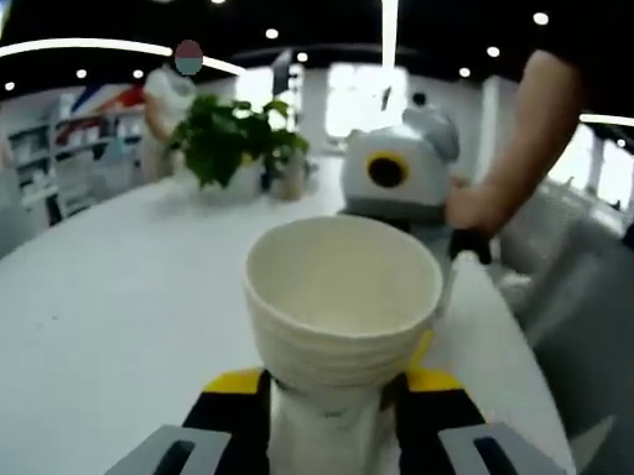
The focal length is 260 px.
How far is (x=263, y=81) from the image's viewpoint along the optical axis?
185.47 inches

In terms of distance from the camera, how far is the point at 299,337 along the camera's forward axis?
2.77 inches

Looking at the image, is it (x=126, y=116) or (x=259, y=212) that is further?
(x=126, y=116)

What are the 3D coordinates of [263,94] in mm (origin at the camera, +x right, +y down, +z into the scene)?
(-1121, -2965, 4803)

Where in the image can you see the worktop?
(88, 324)

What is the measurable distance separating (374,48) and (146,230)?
4.800 metres

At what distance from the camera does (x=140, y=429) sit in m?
0.125

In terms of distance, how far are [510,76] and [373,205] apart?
5511 mm

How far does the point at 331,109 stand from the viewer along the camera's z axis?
15.373ft

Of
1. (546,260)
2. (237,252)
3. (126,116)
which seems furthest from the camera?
(126,116)

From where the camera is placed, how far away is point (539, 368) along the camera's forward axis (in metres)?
0.177

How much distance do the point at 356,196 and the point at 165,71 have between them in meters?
1.520

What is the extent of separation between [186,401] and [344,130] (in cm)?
513.3

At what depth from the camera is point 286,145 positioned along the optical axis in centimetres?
64.6

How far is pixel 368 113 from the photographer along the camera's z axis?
14.997 feet

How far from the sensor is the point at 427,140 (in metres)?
0.157

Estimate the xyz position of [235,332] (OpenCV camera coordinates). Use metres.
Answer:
(-0.082, 0.094, 0.244)

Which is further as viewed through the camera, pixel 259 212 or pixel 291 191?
pixel 291 191
